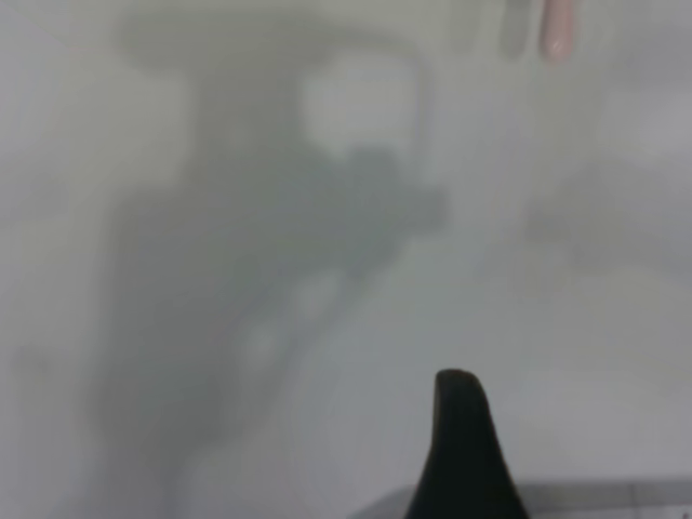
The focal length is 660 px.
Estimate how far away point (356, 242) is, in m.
0.346
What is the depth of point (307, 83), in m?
0.325
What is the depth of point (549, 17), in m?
0.333
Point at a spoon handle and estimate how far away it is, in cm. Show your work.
Pixel: (557, 27)
Endpoints: (541, 31), (574, 31)
Size in the image = 574 - 541 = 33 px
Real size ≈ 1.7 cm
Depth = focal length · real size / size in the image = 660 · 1.7 / 33 = 34.0 cm
